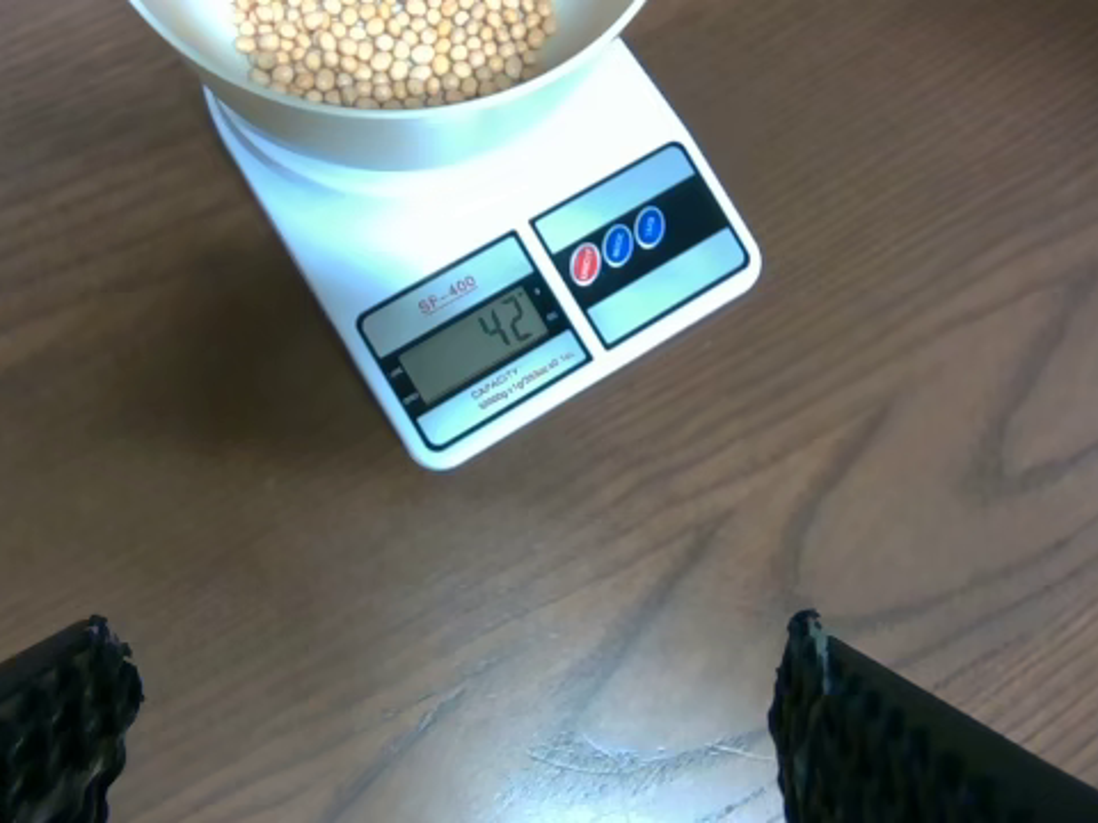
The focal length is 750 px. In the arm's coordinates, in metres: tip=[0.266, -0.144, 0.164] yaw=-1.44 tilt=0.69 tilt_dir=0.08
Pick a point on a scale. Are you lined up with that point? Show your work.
Scale: pixel (476, 286)
Where the gripper would land, going straight down: (436, 620)
Offset right in the image ~ 0.012 m
Offset up in the image ~ 0.117 m
Image right, in the arm's axes = (cos(yaw), sin(yaw)) = (cos(-1.44), sin(-1.44)) = (0.130, -0.991)
Image up, in the arm's axes = (-sin(yaw), cos(yaw)) = (0.991, 0.130)
Move = offset right * image right + offset up * image up = 0.012 * (0.130, -0.991) + 0.117 * (0.991, 0.130) = (0.118, 0.003) m
Target = tip + move = (0.266, -0.144) + (0.118, 0.003) = (0.384, -0.141) m
Length of the move = sqrt(0.118**2 + 0.003**2) = 0.118 m
Lined up (within 0.02 m)? 0.118 >= 0.02, so no
